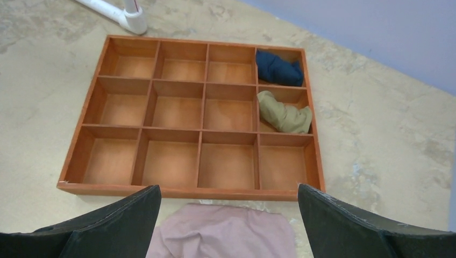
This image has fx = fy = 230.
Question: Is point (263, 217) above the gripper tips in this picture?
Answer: No.

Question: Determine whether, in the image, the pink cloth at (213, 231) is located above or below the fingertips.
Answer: Below.

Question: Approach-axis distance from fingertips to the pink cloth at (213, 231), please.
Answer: 0.051 metres.

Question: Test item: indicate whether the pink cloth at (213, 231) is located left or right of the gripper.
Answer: Left.

